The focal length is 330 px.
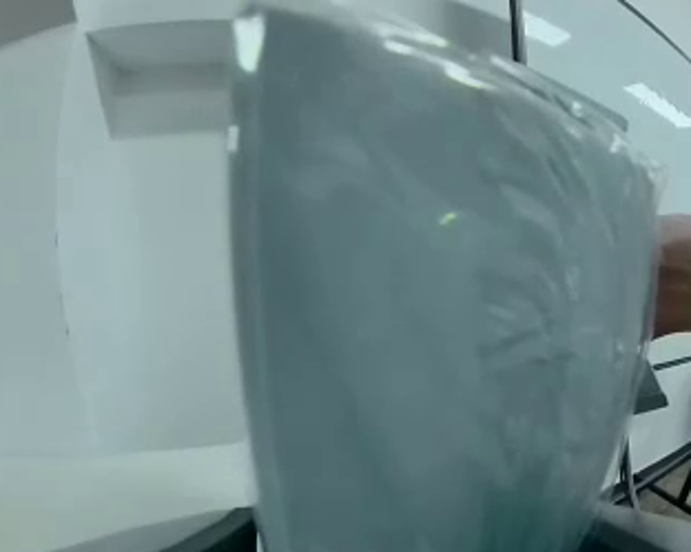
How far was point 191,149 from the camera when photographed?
2.217 ft

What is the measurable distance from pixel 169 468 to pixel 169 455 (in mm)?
44

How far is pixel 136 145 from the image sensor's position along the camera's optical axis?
25.62 inches

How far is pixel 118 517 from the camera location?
12.74 inches

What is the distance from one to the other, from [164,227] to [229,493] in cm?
52.6

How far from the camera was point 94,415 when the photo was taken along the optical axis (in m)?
0.49

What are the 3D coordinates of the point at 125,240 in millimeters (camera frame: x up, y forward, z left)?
(87, 656, 454)

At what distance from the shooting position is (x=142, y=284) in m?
0.67

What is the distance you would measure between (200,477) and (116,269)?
1.519 ft

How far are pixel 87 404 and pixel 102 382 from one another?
62 millimetres

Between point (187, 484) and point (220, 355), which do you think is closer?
point (187, 484)

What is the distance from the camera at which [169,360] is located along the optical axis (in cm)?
68.4

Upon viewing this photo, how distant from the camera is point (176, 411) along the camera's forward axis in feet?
2.26

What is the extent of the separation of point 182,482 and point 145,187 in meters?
0.56

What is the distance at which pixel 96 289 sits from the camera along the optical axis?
22.31 inches

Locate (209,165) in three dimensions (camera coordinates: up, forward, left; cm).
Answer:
(23.2, 68.5, 27.9)

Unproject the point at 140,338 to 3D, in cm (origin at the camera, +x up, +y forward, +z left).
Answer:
(-11.6, 66.8, 44.2)

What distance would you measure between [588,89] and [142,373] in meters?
1.07

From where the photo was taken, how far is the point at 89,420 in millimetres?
479

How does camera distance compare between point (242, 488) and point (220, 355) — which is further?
point (220, 355)
